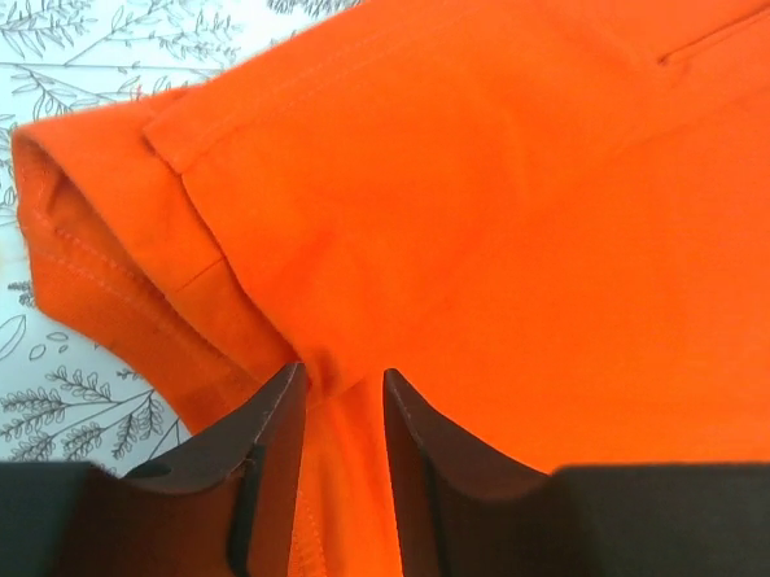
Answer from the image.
To center on the orange shirt near 503,201, the arm must translate right.
The forward offset of the orange shirt near 503,201 from the gripper's fingertips along the approach axis is 3 in.
